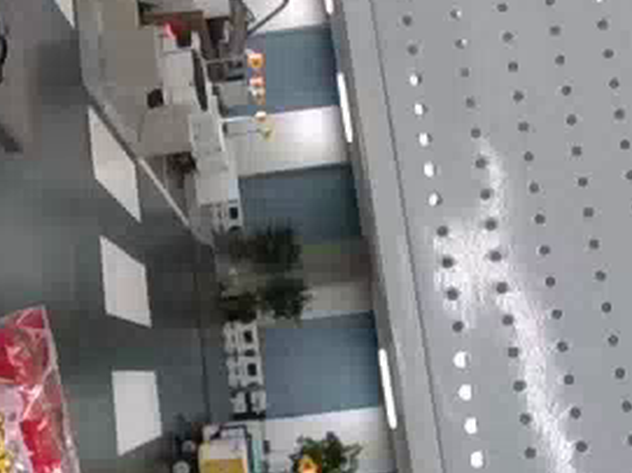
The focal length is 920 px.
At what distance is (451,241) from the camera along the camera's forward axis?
47.2 cm

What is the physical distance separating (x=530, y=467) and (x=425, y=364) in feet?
0.221

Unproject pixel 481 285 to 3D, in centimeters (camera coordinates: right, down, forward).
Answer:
(8.0, 2.3, 47.0)

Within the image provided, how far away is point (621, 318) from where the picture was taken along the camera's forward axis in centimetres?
47.2

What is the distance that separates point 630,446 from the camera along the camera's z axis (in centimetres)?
46.6

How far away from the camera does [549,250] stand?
1.555 ft

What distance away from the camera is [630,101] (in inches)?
19.00

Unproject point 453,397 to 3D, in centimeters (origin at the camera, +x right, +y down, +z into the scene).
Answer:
(6.5, 7.7, 46.3)

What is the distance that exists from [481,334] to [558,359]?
0.125 ft

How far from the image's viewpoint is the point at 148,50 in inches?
258.17

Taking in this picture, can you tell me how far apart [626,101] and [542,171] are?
0.185 ft

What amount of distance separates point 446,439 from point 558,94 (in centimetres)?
18.2

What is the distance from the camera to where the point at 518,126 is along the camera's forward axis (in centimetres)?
47.9

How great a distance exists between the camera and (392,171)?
1.553ft

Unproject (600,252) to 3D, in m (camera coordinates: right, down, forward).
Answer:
(0.138, 0.007, 0.475)

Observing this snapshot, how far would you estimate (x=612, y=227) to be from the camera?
476mm
